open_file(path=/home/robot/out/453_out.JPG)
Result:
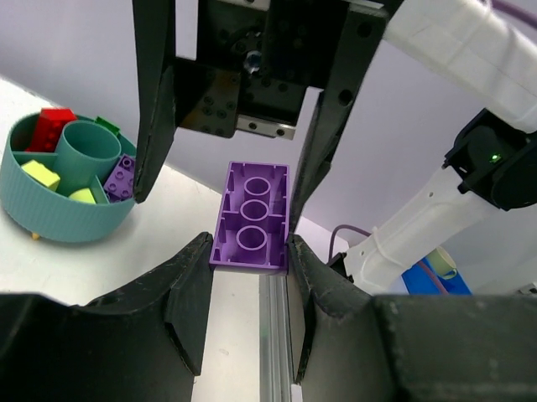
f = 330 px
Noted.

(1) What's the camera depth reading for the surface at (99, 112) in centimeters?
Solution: 59.9 cm
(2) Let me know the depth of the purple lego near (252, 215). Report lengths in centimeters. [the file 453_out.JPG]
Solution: 16.0 cm
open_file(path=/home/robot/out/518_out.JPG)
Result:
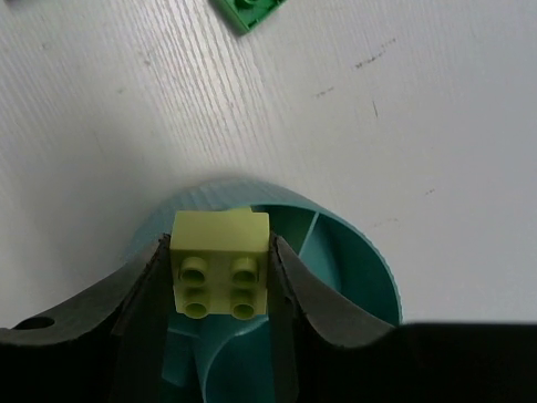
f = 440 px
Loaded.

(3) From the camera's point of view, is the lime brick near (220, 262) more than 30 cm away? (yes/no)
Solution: no
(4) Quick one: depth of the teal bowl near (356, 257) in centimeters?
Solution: 22.7 cm
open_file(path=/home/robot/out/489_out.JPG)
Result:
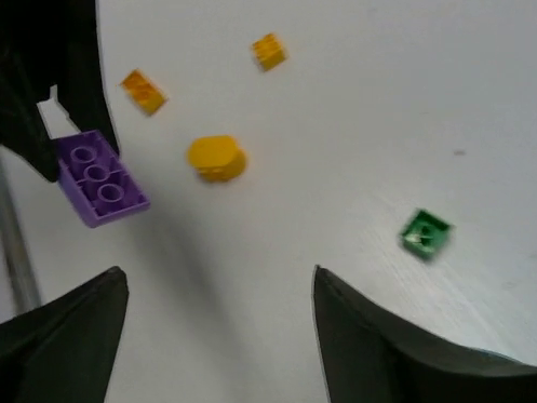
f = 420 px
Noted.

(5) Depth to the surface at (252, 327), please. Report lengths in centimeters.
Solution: 41.1 cm
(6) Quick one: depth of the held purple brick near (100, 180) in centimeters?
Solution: 24.2 cm
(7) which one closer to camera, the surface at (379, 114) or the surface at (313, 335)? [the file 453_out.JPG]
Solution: the surface at (313, 335)
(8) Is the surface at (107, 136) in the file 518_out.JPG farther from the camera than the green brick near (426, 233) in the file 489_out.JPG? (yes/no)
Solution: no
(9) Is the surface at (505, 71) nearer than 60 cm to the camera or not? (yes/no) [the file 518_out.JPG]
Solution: yes
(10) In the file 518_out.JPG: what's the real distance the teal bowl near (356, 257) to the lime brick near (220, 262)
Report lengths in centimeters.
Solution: 11.0 cm
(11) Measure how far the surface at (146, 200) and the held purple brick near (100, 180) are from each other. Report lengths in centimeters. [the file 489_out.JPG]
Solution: 3.3 cm
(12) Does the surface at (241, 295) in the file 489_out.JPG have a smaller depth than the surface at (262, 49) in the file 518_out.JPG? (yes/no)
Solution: no
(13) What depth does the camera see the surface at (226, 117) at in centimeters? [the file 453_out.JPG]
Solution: 22.4 cm
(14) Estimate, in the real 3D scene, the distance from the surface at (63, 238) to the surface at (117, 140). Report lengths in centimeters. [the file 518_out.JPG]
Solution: 7.1 cm
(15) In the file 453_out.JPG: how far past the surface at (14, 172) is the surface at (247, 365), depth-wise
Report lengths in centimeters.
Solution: 12.0 cm
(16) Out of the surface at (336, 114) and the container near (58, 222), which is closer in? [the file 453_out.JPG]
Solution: the surface at (336, 114)
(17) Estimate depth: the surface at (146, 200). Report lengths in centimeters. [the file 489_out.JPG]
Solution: 23.3 cm
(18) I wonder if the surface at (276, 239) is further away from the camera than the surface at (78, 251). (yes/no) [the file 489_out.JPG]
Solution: no
